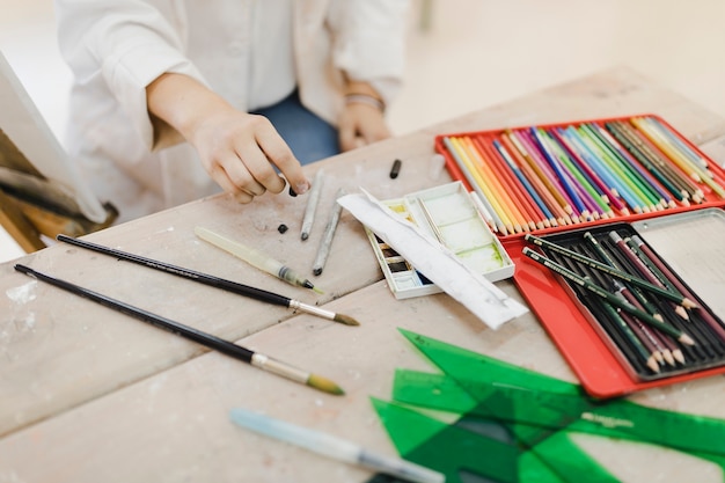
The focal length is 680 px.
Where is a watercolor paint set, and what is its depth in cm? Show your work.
Pixel: (449, 232)
Edges: (373, 248), (491, 232)
Span in pixels = √((491 − 373)² + (248 − 232)²) = 119 px
Real span ≈ 10.2 cm
Depth = focal length × real span ÷ span in pixels = 680 × 10.2 ÷ 119 = 58.3 cm
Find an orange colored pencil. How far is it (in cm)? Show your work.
Pixel: (493, 185)
Edges: (462, 137), (522, 231)
Span in pixels = √((522 − 462)² + (231 − 137)²) = 112 px
Real span ≈ 10.1 cm
Depth = focal length × real span ÷ span in pixels = 680 × 10.1 ÷ 112 = 61.3 cm
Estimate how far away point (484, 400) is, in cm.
48.4
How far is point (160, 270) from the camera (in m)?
0.563
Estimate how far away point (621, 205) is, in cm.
61.2
